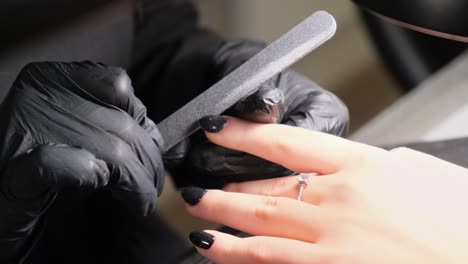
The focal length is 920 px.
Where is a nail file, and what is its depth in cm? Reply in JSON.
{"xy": [248, 77], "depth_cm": 55.3}
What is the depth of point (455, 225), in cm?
53.5
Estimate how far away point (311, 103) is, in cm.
60.9
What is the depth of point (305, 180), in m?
0.57
